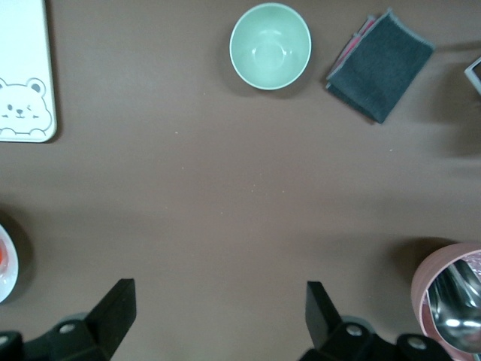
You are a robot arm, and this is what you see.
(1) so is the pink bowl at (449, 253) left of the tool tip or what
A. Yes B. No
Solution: B
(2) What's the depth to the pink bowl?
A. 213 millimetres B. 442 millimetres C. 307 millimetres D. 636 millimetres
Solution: B
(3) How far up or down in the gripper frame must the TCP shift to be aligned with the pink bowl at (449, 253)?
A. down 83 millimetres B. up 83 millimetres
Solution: A
